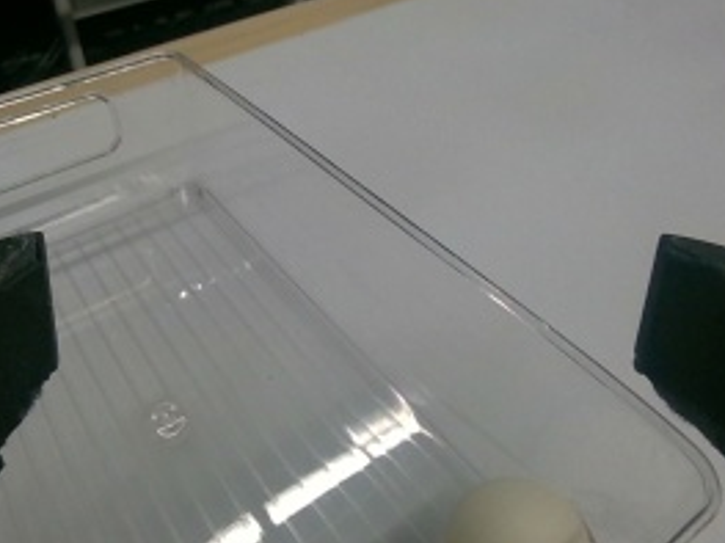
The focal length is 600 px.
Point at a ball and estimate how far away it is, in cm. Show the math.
Position in the image: (519, 519)
Endpoints: (453, 512), (580, 512)
Apparent size = 580 - 453 = 127 px
Actual size ≈ 3.2 cm
Depth = focal length × actual size / apparent size = 600 × 3.2 / 127 = 15.1 cm
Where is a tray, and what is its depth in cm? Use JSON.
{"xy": [260, 202], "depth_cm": 32.0}
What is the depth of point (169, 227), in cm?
30.5
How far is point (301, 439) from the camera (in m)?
0.21
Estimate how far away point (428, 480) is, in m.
0.20
